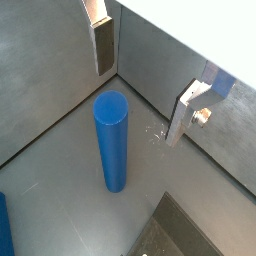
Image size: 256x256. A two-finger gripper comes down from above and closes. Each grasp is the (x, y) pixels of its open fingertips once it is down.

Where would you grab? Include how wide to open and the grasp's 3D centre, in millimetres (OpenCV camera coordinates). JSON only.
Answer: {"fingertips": [[88, 131], [136, 125]], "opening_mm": 61, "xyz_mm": [-16, 0, 201]}

